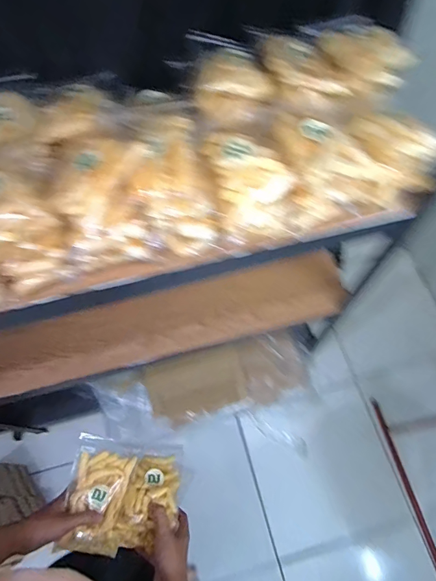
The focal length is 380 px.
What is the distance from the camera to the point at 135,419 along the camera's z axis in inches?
44.37

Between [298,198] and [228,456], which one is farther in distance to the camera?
[228,456]

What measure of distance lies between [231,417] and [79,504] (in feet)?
2.38

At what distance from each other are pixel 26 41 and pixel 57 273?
45.0 cm

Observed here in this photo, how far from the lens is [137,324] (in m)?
0.84

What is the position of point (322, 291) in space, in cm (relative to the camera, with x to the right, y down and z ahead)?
(22.9, 0.2, 84.0)

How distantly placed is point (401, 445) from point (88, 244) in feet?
3.88

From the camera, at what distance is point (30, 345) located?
0.82 metres

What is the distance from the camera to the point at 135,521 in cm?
54.1

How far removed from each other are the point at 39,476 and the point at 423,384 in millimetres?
1241

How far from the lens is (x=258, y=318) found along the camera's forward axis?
832 mm

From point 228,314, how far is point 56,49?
575 mm

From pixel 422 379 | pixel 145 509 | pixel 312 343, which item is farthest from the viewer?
pixel 422 379

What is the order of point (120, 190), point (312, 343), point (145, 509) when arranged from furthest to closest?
point (312, 343) → point (145, 509) → point (120, 190)

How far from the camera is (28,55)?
0.64 m

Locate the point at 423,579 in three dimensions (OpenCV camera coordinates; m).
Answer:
(0.556, 0.783, 1.037)

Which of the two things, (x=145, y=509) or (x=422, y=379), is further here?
(x=422, y=379)

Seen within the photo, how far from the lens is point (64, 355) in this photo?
0.83 metres

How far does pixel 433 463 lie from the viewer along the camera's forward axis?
1.14m

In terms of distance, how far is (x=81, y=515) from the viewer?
20.68 inches

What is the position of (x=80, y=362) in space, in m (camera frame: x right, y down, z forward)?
(-0.296, 0.156, 0.825)

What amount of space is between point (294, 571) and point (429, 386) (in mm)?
687

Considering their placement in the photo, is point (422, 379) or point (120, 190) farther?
point (422, 379)
